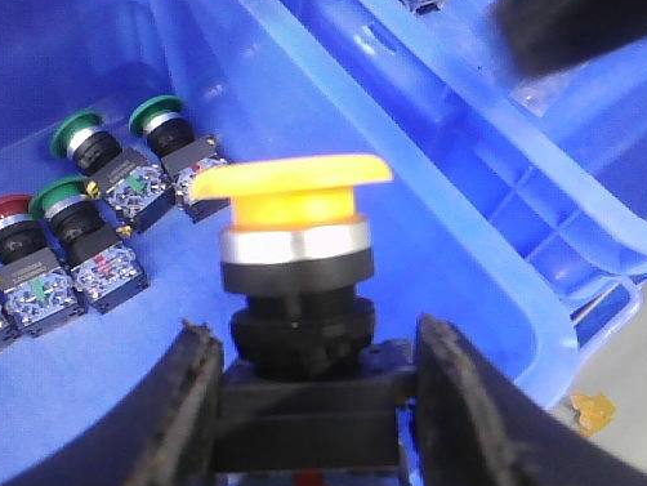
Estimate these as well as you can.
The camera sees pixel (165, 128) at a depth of 39.6cm.
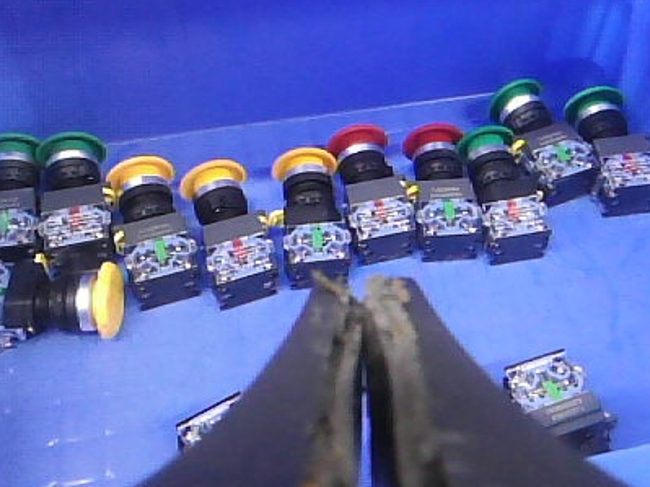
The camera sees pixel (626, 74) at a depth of 48.8cm.
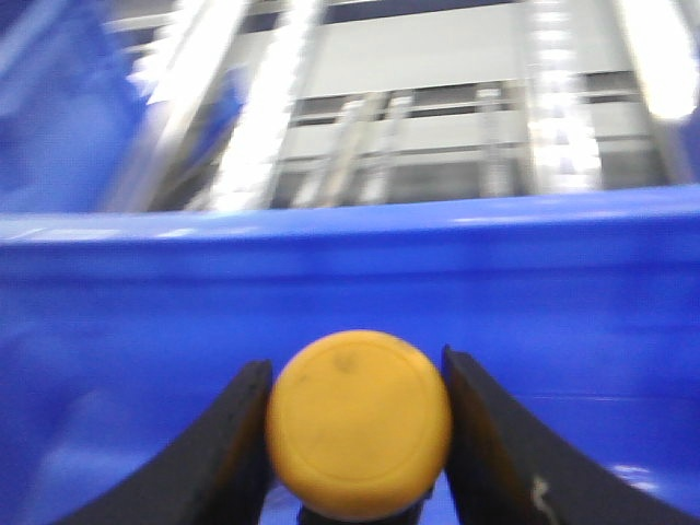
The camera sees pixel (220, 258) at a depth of 24.9cm.
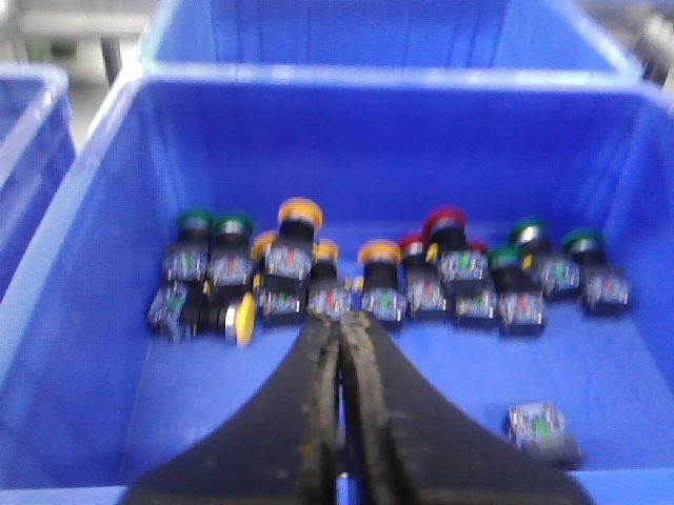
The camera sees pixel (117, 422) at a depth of 33.4cm.
